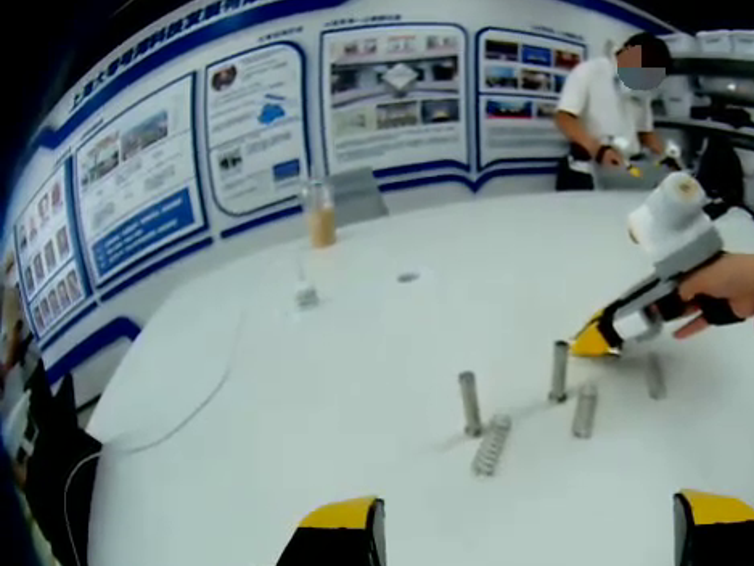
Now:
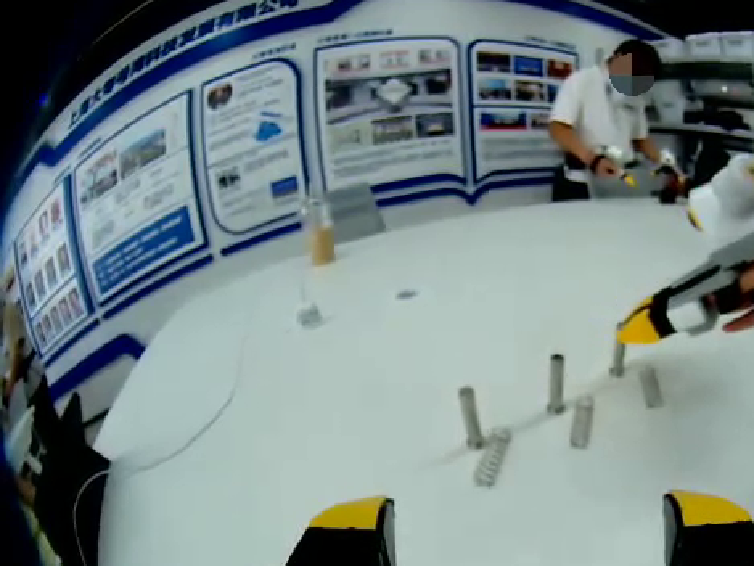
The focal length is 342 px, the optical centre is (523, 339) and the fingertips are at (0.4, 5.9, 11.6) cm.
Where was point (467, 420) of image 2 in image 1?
[466, 406]
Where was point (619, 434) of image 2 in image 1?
[623, 426]
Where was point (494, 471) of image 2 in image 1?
[493, 460]
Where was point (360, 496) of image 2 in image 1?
[352, 494]
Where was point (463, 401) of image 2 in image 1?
[463, 386]
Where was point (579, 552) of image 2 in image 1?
[581, 546]
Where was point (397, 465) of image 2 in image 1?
[393, 452]
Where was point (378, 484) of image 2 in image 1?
[373, 473]
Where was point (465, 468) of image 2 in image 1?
[463, 456]
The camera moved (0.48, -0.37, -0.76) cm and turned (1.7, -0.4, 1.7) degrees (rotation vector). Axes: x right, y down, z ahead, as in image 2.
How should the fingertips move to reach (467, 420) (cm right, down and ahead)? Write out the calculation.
Match in image 1: (466, 406)
Lens distortion: small
Without the rotation = (466, 406) rotated by (-1.7, 0.4, -1.7) degrees = (470, 418)
Disparity in x = 470 - 467 = 3 px, too small to triangulate
Depth by eye ~ 25.6 cm
Right of the camera ~ -4.3 cm
Down from the camera ~ 6.2 cm
From the fingertips = (right, down, depth) - fingertips = (-4.3, 6.2, 25.6) - (0.4, 5.9, 11.6) = (-4.7, 0.3, 14.0) cm
If I closed now, would that point be between the fingertips? no
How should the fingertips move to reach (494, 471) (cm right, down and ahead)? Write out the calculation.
Match in image 1: (493, 460)
Lens distortion: small
Without the rotation = (493, 460) rotated by (-1.7, 0.4, -1.7) degrees = (499, 472)
Disparity in x = 499 - 494 = 5 px, too small to triangulate
Depth by eye ~ 25.0 cm
Right of the camera ~ -2.2 cm
Down from the camera ~ 10.2 cm
From the fingertips = (right, down, depth) - fingertips = (-2.2, 10.2, 25.0) - (0.4, 5.9, 11.6) = (-2.6, 4.3, 13.4) cm
If I closed now, would that point be between the fingertips? no
